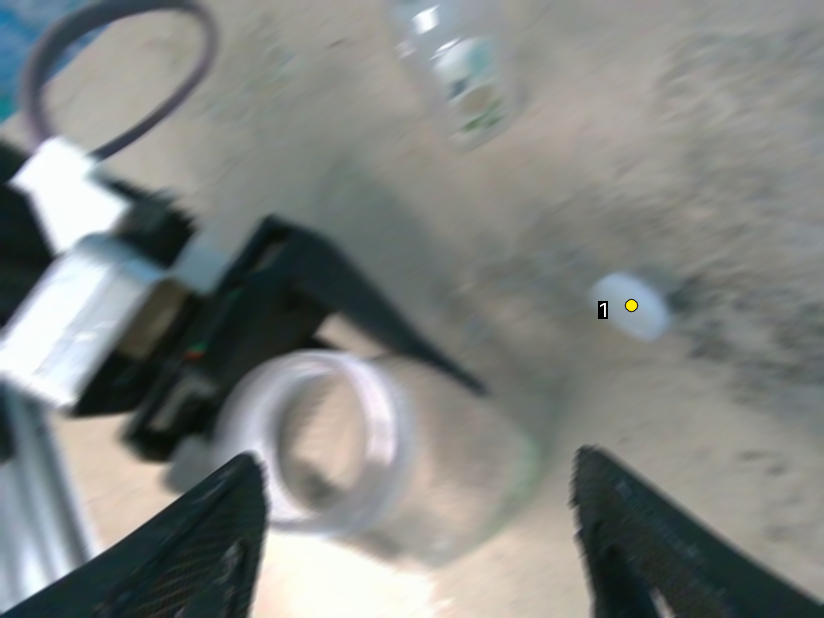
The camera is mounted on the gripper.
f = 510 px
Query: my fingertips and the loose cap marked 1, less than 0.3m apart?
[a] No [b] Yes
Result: [b]
